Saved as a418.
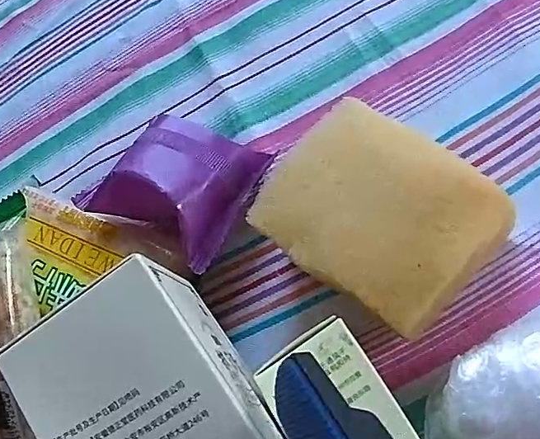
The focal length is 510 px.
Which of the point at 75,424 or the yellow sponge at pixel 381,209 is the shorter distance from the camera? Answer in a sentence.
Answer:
It looks like the point at 75,424 is nearer.
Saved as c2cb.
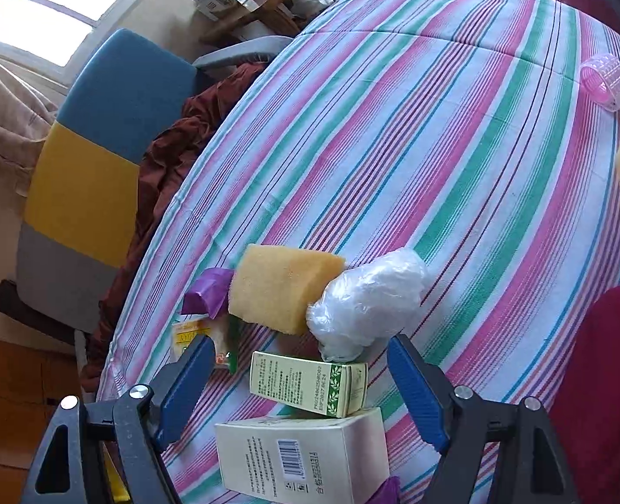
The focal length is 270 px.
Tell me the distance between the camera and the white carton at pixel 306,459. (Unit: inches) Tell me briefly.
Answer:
About 4.1 inches from the camera.
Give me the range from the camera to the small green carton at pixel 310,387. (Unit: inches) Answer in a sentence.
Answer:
It's roughly 5.4 inches from the lens.
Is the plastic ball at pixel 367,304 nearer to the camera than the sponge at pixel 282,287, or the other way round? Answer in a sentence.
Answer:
The closer one is the plastic ball.
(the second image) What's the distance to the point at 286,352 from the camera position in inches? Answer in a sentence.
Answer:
Its depth is about 7.4 inches.
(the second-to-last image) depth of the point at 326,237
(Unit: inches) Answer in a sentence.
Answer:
It's roughly 5.8 inches from the lens.
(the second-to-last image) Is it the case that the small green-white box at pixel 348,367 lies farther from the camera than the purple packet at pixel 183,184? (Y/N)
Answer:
N.
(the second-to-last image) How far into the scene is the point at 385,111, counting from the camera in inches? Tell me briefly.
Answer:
7.7 inches from the camera.
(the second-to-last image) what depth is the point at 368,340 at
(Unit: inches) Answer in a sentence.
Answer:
It's roughly 6.5 inches from the lens.
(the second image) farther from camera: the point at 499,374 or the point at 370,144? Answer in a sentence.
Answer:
I think the point at 370,144.
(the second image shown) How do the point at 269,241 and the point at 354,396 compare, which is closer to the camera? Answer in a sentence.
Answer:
The point at 354,396 sits closer.
